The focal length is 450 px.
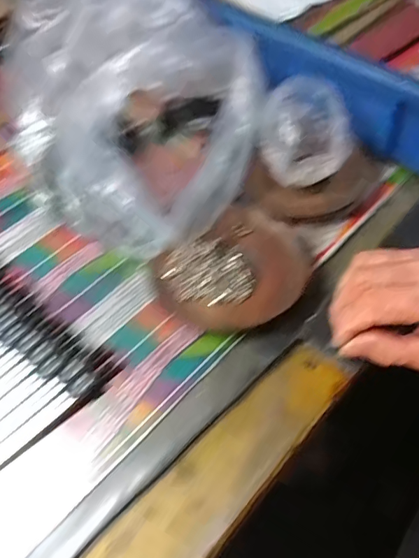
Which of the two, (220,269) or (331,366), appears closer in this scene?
(331,366)

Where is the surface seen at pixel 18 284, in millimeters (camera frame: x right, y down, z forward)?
(-143, 7, 366)

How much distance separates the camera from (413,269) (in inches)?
9.79

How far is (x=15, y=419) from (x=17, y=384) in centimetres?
2.5

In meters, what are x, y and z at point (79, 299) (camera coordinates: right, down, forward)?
(-0.095, 0.018, 0.350)

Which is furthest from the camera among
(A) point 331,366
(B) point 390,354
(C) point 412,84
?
(C) point 412,84

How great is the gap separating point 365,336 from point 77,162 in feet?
0.82

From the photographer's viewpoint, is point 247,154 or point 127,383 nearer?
point 127,383

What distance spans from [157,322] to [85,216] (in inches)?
4.11

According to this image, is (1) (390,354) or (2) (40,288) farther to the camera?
(2) (40,288)

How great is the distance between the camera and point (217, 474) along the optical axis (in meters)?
0.27

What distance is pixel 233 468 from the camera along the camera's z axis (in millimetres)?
268

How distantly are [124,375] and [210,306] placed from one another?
0.252 feet

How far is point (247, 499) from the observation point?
259 millimetres

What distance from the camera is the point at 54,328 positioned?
0.34 metres

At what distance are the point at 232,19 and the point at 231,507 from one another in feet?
1.25

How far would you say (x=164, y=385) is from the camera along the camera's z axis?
1.005ft

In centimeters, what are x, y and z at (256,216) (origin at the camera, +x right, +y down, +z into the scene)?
(3.8, -4.7, 36.8)

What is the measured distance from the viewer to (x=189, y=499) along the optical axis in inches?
10.10

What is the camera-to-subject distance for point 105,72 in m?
0.41

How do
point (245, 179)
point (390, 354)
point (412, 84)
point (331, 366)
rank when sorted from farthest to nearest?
point (245, 179), point (412, 84), point (331, 366), point (390, 354)

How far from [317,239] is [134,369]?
0.565 ft

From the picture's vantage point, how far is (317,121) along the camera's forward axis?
1.337ft
